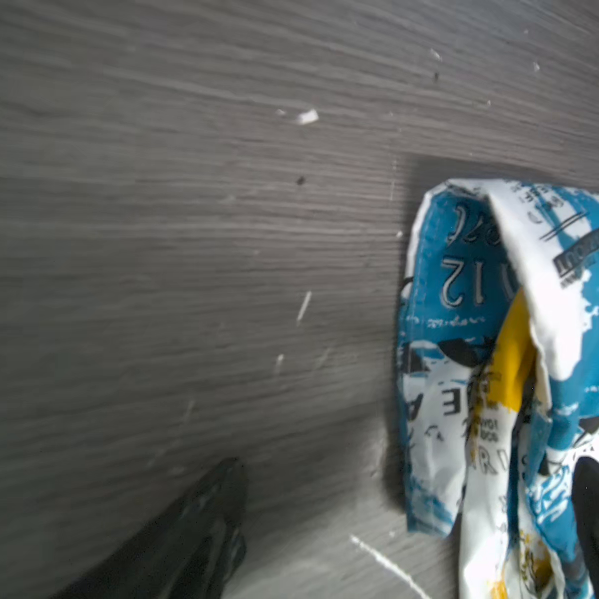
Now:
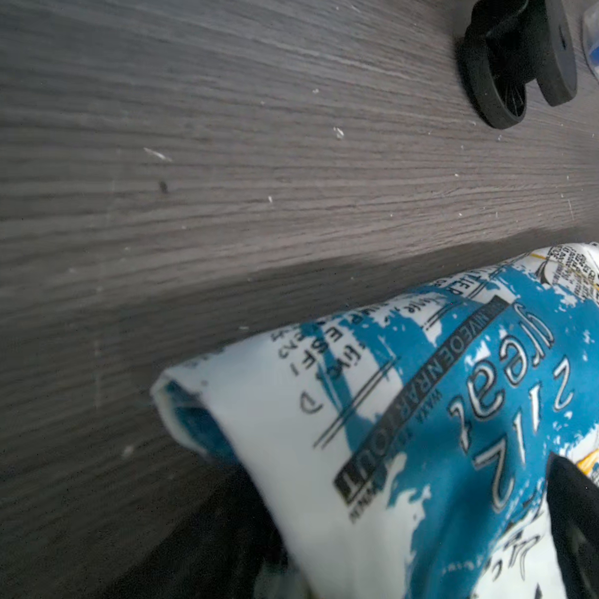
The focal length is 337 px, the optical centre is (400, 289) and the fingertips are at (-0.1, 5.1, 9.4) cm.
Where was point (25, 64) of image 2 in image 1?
out of view
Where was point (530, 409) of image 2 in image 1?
out of view
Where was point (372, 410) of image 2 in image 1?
[574, 233]
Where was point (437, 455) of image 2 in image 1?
out of view
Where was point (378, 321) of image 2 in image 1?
[570, 191]
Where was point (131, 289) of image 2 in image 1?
[413, 135]
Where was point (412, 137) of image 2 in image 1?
[586, 84]
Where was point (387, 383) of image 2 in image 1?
[582, 223]
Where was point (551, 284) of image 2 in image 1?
out of view
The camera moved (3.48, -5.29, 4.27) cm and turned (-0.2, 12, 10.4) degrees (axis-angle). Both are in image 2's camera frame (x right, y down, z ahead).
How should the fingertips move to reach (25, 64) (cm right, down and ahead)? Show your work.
Same point in image 1: out of view, so can't triangulate
Depth: about 7.5 cm
Right of the camera: about -8.4 cm
Down from the camera: about -4.7 cm
Offset = (right, down, depth) - fingertips = (-8.4, -4.7, 7.5) - (-0.1, 5.1, 9.4) = (-8.3, -9.8, -1.9) cm
Is that point where the fingertips would close? no
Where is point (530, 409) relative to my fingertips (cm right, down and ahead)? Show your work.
Same point in image 1: out of view, so can't triangulate
Depth: about 10.4 cm
Right of the camera: about 4.0 cm
Down from the camera: about 3.5 cm
Offset = (right, down, depth) - fingertips = (4.0, 3.5, 10.4) - (-0.1, 5.1, 9.4) = (4.1, -1.6, 1.0) cm
Is that point where the fingertips would close? no
